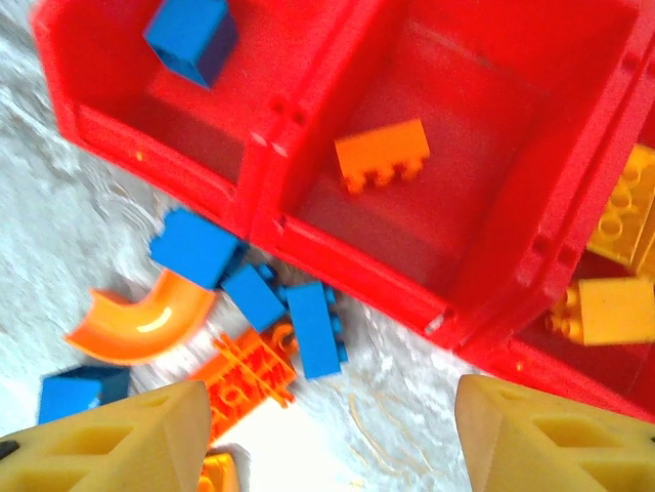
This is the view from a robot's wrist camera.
Which border of the image, right or left, is nearer to the red tray seen at column 194, row 140?
1) right
2) left
-> 2)
To shove the blue brick seen at column 194, row 248 toward the middle of the image, which side of it do you press on, left or right?
1) right
2) left
-> 2)
Relative to the red tray seen at column 194, row 140, is steering to the left a move away from or toward it?
1) away from
2) toward
-> 2)
